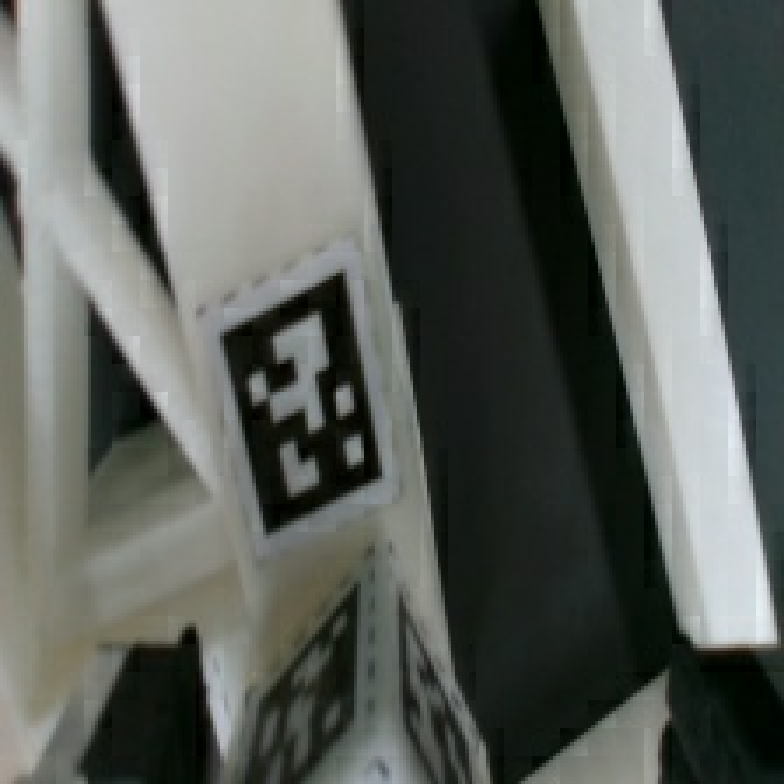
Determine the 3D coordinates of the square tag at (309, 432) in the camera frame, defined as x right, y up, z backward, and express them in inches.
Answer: (-0.5, -0.2, -3.4)
